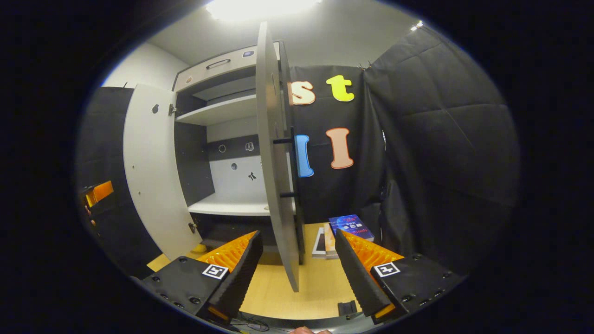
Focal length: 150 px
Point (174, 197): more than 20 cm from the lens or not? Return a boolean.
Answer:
true
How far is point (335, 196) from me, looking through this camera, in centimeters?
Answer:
approximately 100.8 cm
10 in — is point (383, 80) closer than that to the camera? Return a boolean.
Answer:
false
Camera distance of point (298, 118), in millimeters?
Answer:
approximately 904 mm
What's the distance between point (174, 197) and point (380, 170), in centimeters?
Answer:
approximately 121.8 cm
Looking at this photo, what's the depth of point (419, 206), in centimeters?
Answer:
approximately 59.0 cm
